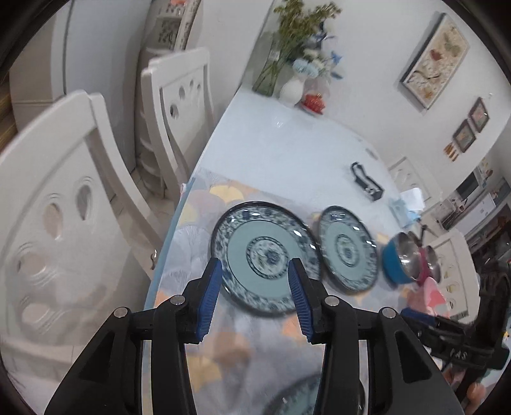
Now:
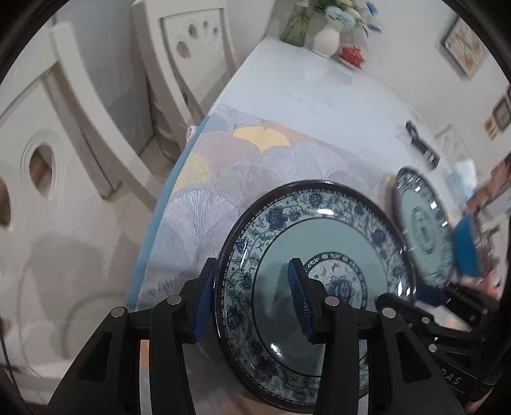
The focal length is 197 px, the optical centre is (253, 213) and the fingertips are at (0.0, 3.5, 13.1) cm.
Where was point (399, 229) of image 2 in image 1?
[322, 251]
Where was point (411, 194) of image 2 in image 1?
[338, 225]
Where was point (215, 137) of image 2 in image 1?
[198, 193]
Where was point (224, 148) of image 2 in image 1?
[203, 201]
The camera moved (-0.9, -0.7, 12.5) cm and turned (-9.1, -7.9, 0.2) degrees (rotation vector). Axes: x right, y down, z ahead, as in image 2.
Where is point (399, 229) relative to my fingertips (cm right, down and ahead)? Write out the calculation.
Same point in image 1: (322, 251)
Lens distortion: too large to triangulate
Estimated depth ≈ 16.4 cm
Right of the camera ≈ 15.3 cm
Down from the camera ≈ 1.7 cm
Offset = (right, down, depth) - fingertips = (15.3, 1.7, 16.4) - (0.0, 3.5, 13.1) = (15.3, -1.8, 3.3) cm
Would closing now pinch that exact spot? no
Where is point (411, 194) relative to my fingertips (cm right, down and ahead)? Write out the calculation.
Same point in image 1: (338, 225)
Lens distortion: too large to triangulate
Estimated depth ≈ 20.5 cm
Right of the camera ≈ 21.9 cm
Down from the camera ≈ -2.6 cm
Offset = (right, down, depth) - fingertips = (21.9, -2.6, 20.5) - (0.0, 3.5, 13.1) = (21.9, -6.1, 7.4) cm
Would closing now pinch that exact spot? no
